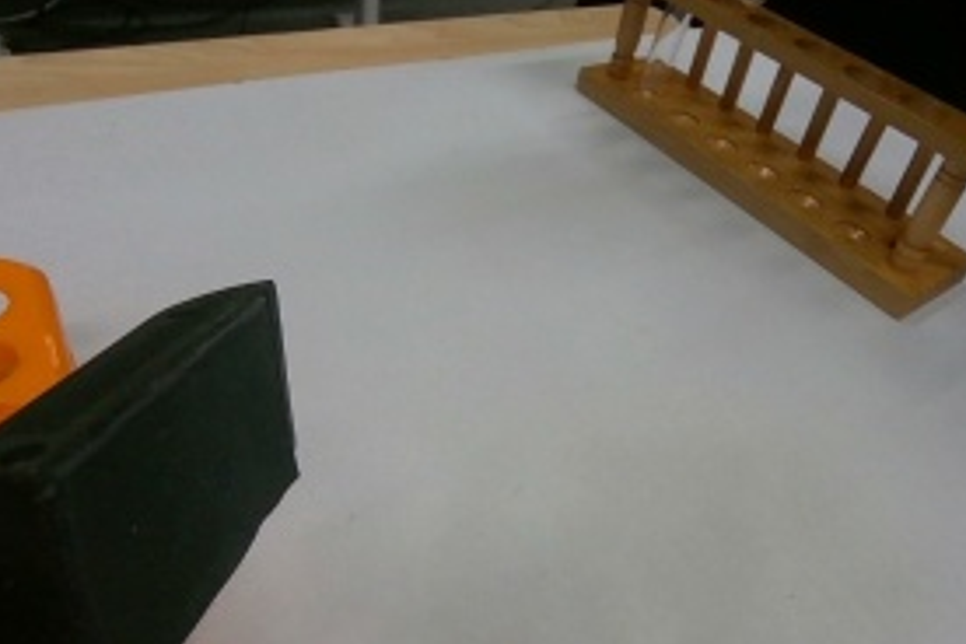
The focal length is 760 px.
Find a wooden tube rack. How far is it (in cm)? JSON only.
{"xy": [869, 236], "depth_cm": 37.8}
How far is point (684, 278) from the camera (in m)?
0.344
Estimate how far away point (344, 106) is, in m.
0.400
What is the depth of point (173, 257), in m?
0.286
